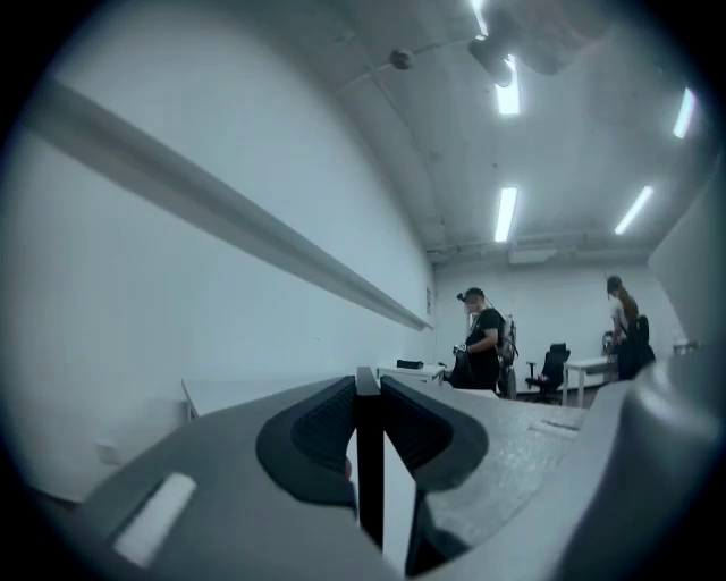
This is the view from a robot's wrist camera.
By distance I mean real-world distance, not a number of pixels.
A straight line from the spot at pixel (334, 258) to the spot at pixel (509, 285) would be 3.74 m long.
Comparing the spot at pixel (260, 196) with the spot at pixel (365, 343), the nearer to the camera is the spot at pixel (260, 196).
The distance from the camera to the spot at pixel (421, 210) is 2.44 m.
The camera sees the spot at pixel (509, 285) at a depth of 2.92 m.
